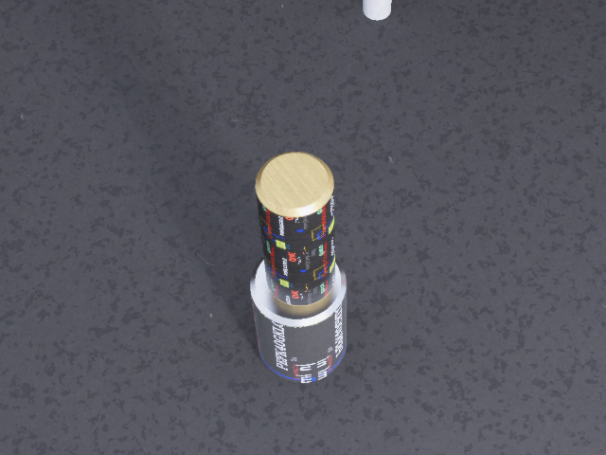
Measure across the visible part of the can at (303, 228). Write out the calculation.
Physical size ≈ 5.1 cm
Edge pixels: (260, 229), (333, 228)
Size in pixels = sqrt((333 - 260)^2 + (229 - 228)^2) = 73 px
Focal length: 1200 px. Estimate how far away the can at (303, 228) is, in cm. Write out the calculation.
Depth = focal length * physical size / size in pixels = 1200 * 5.1 / 73 = 83.8 cm
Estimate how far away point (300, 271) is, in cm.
85.8
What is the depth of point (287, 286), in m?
0.880
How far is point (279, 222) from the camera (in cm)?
80.5
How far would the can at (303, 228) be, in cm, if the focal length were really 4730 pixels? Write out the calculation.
Depth = focal length * physical size / size in pixels = 4730 * 5.1 / 73 = 330.5 cm
